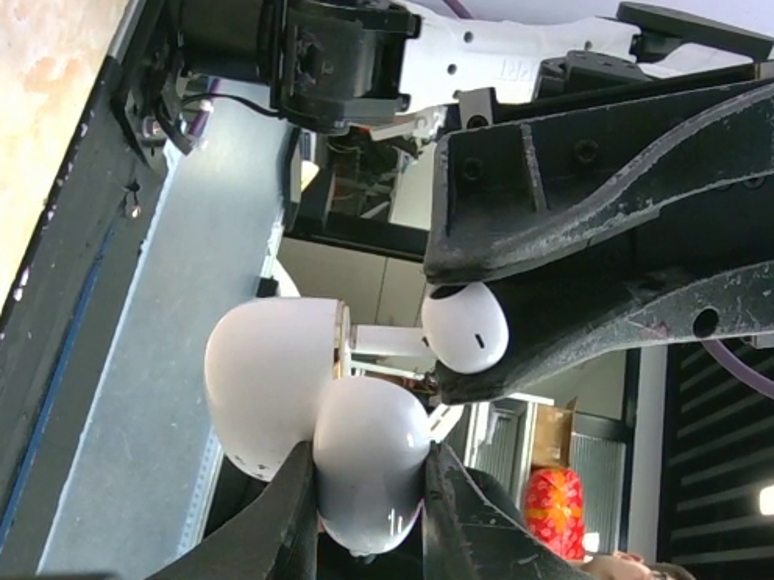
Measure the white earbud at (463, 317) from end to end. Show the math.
Physical size ~ 1.7 cm
Edge pixels: (461, 286), (469, 372)
Size in the image = sqrt((469 - 461)**2 + (372 - 286)**2) = 86 px
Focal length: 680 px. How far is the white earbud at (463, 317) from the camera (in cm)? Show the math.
Distance = focal length * physical size / size in the image = 680 * 1.7 / 86 = 13.4 cm
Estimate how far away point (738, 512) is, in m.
3.575
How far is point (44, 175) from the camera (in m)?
0.337
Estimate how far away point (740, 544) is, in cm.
354.3
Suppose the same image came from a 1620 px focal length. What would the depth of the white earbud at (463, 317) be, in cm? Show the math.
Distance = focal length * physical size / size in the image = 1620 * 1.7 / 86 = 32.0 cm
